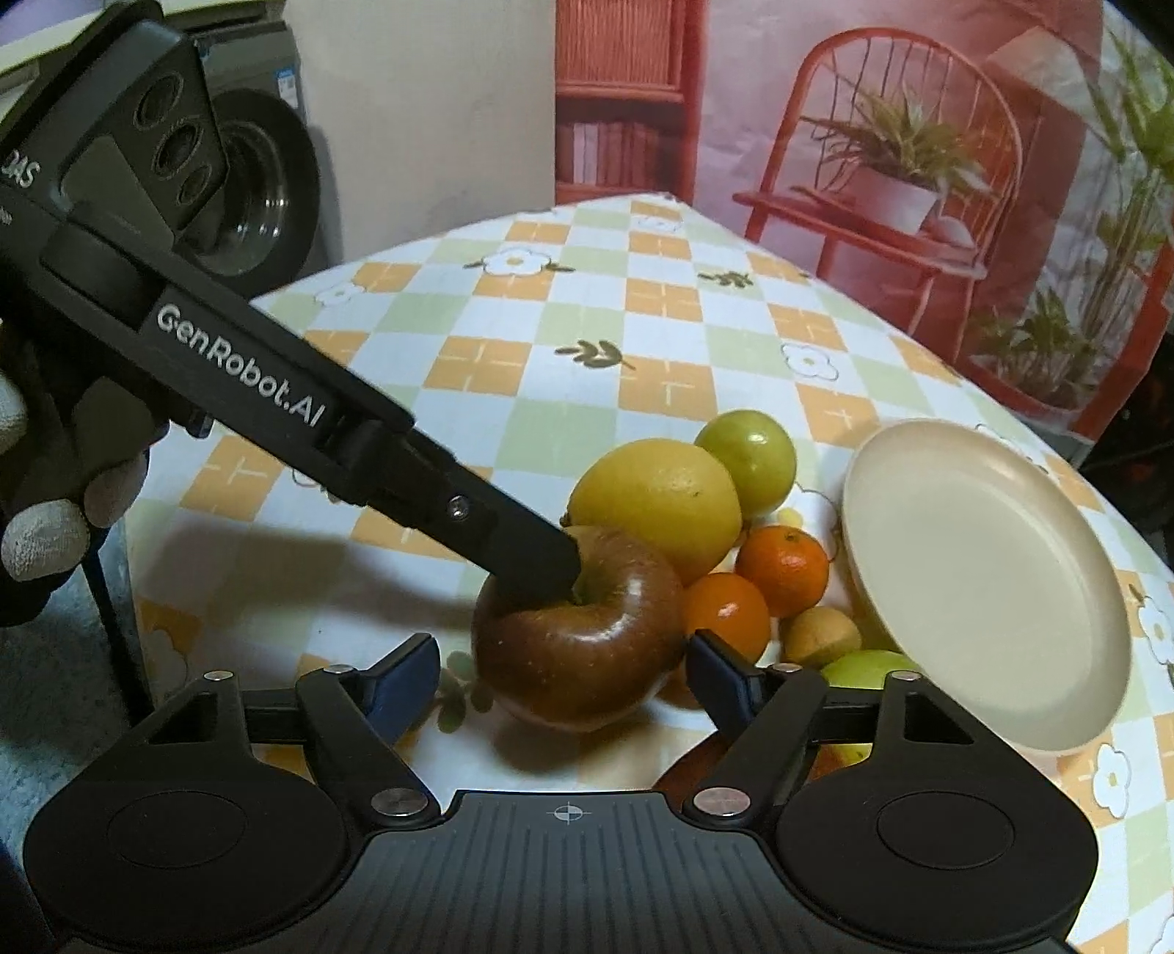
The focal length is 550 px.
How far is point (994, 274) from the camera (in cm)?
63.4
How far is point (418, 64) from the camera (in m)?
0.81
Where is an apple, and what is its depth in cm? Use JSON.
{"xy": [577, 664], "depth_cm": 12.4}
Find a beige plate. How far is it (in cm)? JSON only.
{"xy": [984, 574], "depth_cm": 21.1}
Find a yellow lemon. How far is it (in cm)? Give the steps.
Position in the image: (666, 492)
Edge pixels: (595, 464), (736, 539)
Apparent size = √((736 - 595)² + (539 - 464)²) = 160 px
Real size ≈ 5.7 cm
Depth = focal length × real size / apparent size = 550 × 5.7 / 160 = 19.6 cm
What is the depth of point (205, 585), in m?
0.20
